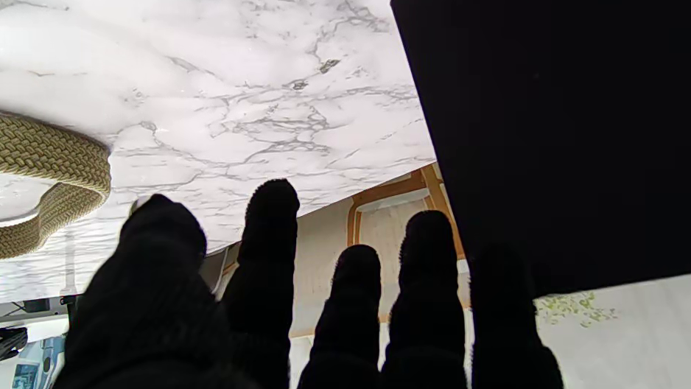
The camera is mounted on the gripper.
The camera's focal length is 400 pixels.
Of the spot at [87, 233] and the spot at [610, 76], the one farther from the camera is the spot at [87, 233].
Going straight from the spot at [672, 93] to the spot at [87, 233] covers 52.7 centimeters.
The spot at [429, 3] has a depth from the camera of 17.6 centimeters.
